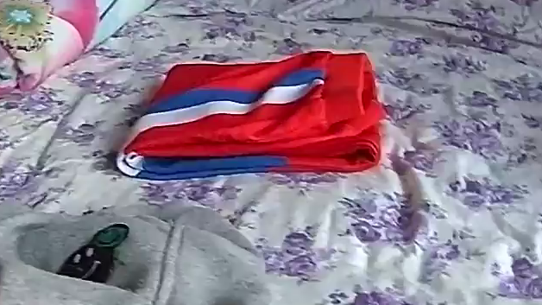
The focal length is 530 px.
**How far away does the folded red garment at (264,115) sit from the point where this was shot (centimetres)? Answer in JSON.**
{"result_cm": 45.1}

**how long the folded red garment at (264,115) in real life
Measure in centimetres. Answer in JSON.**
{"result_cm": 21.9}

